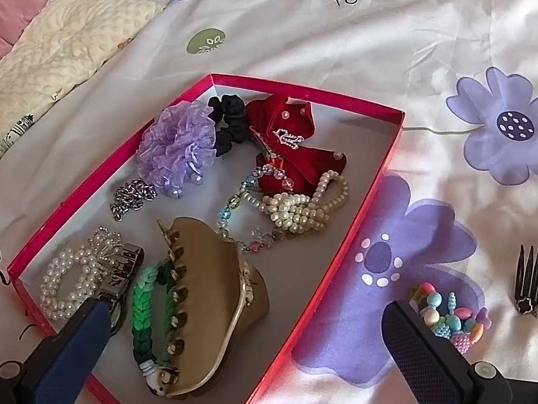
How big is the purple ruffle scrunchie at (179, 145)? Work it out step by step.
True size: about 7.8 cm
Edge pixels: (156, 187), (204, 100)
Size in pixels = sqrt((204 - 156)^2 + (187 - 100)^2) = 99 px
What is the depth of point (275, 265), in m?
0.204
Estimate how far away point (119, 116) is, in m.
0.358
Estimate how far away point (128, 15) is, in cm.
47.0
